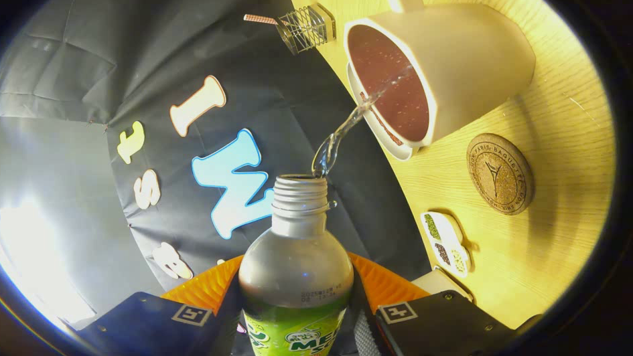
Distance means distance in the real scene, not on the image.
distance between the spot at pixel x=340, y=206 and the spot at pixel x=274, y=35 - 73 cm
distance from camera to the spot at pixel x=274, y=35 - 65 cm
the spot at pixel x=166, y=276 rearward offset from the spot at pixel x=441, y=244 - 47 cm
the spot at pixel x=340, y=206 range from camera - 62 cm
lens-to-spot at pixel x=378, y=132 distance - 41 cm
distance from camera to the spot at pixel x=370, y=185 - 60 cm
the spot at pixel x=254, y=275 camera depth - 10 cm
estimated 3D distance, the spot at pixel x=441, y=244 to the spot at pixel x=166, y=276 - 115 cm
